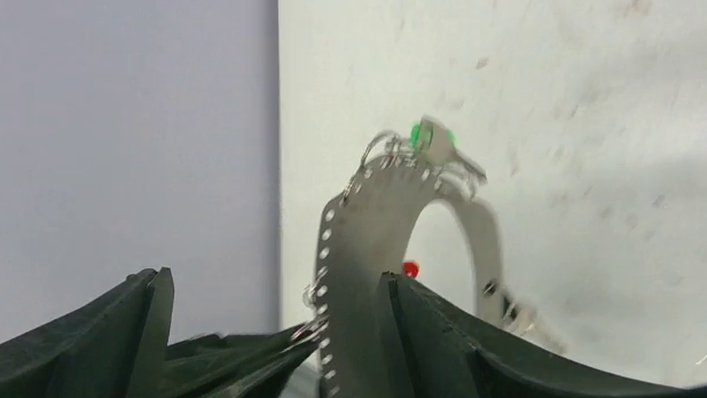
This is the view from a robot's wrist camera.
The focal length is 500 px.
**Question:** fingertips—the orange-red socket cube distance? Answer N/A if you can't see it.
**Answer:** N/A

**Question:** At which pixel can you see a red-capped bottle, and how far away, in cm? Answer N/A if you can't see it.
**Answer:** N/A

